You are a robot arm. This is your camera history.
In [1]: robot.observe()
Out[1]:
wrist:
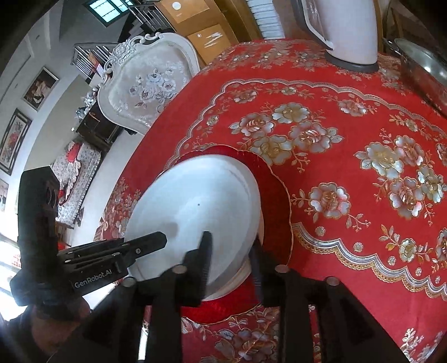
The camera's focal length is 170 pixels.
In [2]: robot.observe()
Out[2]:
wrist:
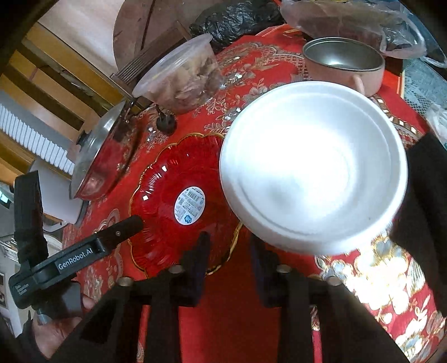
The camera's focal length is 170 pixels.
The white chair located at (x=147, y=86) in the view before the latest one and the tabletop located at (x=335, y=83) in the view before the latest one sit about 71.1 cm from each other.
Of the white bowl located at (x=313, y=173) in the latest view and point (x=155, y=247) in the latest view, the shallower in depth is the white bowl located at (x=313, y=173) in the latest view.
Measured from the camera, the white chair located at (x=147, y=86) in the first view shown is 59.3 cm away.
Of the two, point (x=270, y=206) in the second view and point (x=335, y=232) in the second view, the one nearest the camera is point (x=335, y=232) in the second view.
